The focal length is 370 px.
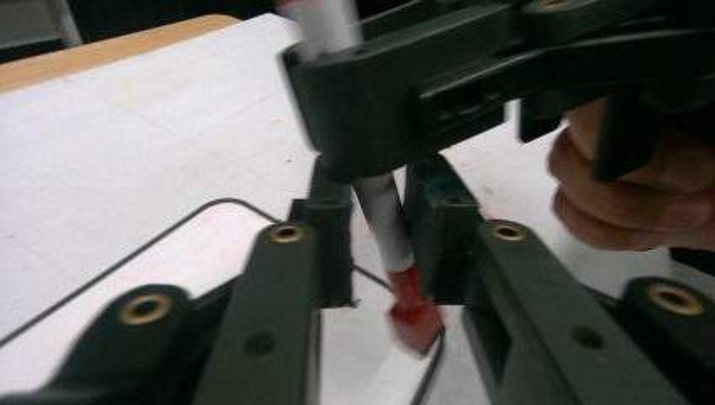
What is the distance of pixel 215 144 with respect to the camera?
0.281 metres

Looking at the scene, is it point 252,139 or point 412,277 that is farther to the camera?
point 252,139

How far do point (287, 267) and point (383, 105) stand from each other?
0.121ft

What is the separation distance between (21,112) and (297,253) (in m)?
0.332

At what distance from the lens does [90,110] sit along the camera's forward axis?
11.47 inches

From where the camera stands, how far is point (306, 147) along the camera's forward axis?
11.58 inches

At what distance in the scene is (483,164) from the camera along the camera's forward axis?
30.9 centimetres

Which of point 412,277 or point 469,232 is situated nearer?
point 469,232

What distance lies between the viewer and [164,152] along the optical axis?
26.6 cm

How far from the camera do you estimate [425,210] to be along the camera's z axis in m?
0.087

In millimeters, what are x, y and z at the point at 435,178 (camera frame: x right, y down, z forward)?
(20, -6, 92)

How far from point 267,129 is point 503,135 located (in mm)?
220

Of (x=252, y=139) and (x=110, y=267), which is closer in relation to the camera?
(x=110, y=267)

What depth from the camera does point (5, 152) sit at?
0.244m

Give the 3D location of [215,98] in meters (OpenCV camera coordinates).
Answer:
(-0.129, -0.095, 0.331)

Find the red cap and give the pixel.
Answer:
(413, 319)

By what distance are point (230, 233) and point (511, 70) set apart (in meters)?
0.181

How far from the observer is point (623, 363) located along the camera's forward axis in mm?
47
